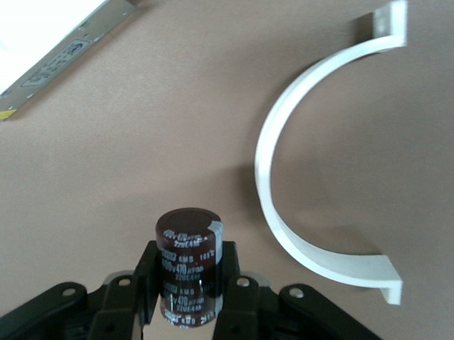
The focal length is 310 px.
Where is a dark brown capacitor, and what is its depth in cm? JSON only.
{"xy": [188, 265], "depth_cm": 12.6}
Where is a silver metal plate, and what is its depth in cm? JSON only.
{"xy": [22, 37], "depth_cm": 16.8}
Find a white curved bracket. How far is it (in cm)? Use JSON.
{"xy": [264, 159], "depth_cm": 19.0}
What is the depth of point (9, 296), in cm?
26.2
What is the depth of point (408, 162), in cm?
21.0
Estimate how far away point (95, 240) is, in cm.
24.2
